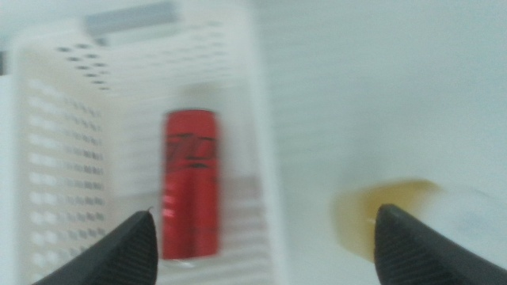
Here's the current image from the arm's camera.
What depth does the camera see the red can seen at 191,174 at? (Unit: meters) Approx. 0.318 meters.
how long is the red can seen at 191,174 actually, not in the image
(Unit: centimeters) Approx. 13.2 centimeters.
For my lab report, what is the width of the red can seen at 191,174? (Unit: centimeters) Approx. 4.7 centimeters.
